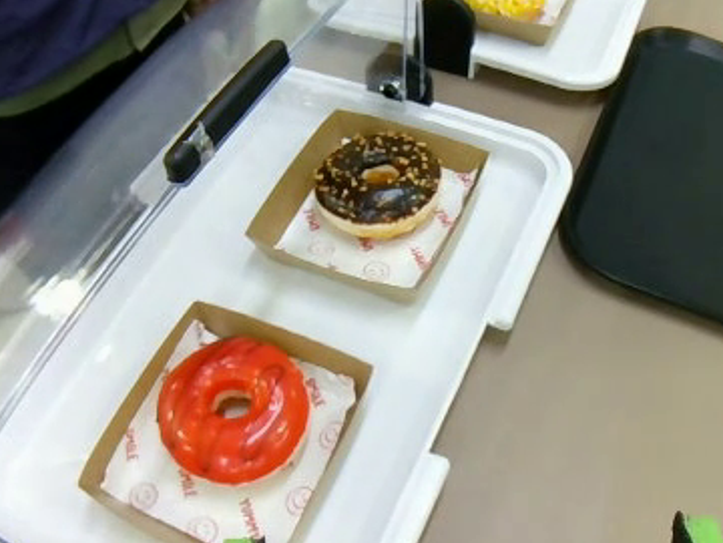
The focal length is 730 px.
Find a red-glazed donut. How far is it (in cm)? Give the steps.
Position in the image: (221, 449)
Endpoints: (157, 411), (308, 411)
Span in the image = 308 - 157 = 151 px
Physical span: about 9.0 cm
Distance from the camera = focal length * physical span / span in the image = 730 * 9.0 / 151 = 43.5 cm
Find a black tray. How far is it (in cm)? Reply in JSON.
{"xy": [721, 202], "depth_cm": 55.6}
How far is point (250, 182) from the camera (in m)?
0.558
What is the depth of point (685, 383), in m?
0.467
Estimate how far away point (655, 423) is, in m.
0.450
